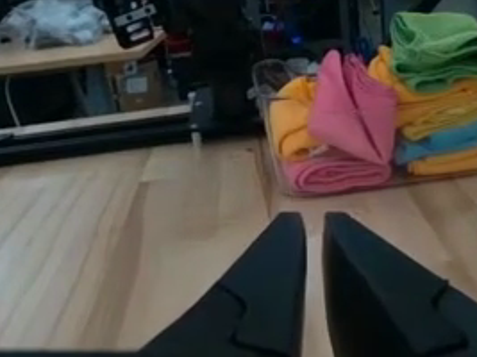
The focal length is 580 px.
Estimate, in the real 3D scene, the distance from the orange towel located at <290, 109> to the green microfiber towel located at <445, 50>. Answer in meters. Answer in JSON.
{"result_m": 0.164}
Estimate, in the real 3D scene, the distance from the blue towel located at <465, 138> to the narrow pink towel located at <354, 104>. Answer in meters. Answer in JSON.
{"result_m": 0.111}
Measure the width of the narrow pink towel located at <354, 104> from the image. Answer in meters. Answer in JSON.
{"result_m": 0.084}
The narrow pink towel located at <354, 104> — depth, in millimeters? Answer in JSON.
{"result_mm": 575}
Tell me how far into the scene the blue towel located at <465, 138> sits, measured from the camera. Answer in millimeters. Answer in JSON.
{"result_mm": 555}
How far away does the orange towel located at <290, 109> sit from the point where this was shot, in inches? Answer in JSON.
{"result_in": 23.6}
